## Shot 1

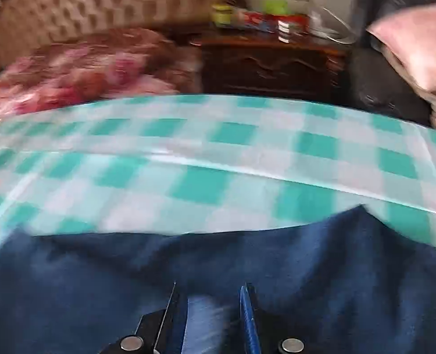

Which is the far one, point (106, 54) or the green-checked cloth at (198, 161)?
point (106, 54)

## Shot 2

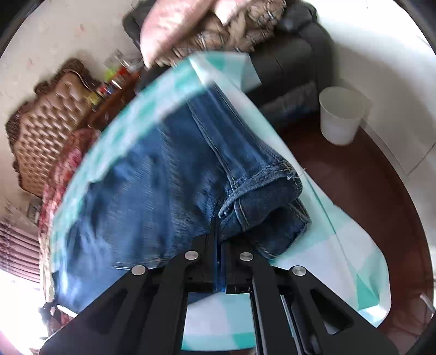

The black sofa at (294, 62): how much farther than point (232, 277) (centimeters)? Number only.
41.6

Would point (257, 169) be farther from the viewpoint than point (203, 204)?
no

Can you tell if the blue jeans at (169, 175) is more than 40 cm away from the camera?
no

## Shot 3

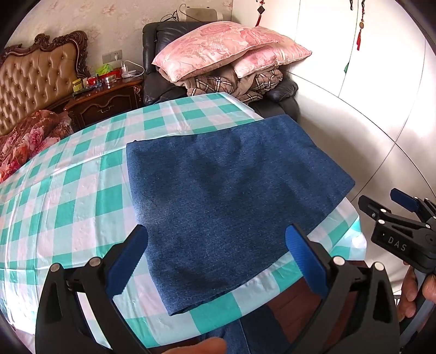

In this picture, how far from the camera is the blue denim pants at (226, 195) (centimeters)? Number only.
23.1

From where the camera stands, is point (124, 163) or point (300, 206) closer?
point (300, 206)

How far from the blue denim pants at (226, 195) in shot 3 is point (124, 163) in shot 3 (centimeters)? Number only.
22.5

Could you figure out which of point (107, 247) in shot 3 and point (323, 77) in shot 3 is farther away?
point (323, 77) in shot 3

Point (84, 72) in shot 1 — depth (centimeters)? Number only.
83.5

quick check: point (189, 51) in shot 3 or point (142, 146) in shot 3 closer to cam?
point (142, 146) in shot 3

